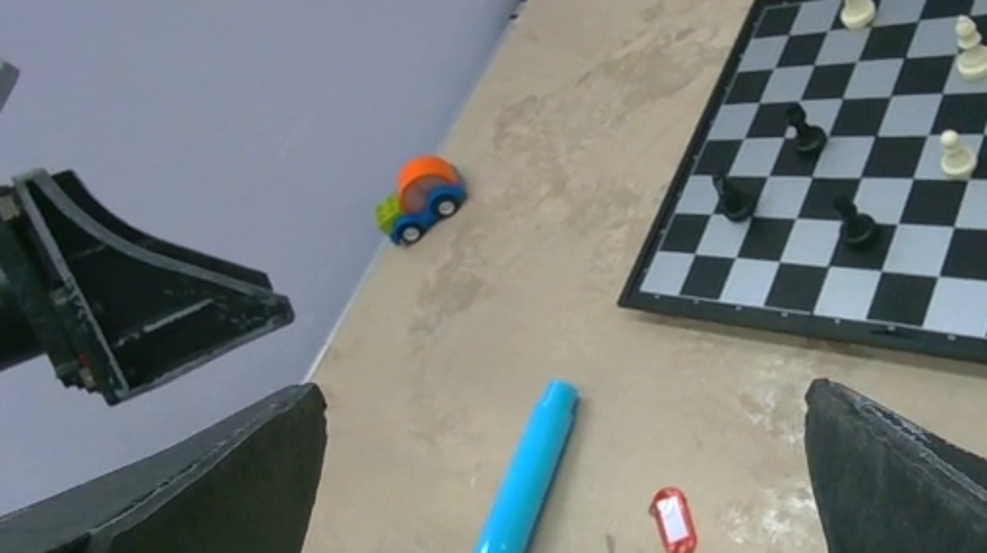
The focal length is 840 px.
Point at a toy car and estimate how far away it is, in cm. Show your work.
Pixel: (426, 200)
Edge pixels: (385, 233), (452, 166)
Span in the image = √((452 − 385)² + (233 − 166)²) = 95 px
Actual span ≈ 10.0 cm
Depth = focal length × actual span ÷ span in the image = 840 × 10.0 ÷ 95 = 88.4 cm
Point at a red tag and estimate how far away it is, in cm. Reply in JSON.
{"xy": [672, 515], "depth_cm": 55.5}
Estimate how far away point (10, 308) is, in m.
0.348
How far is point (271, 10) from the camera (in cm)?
87.0
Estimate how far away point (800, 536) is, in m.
0.500
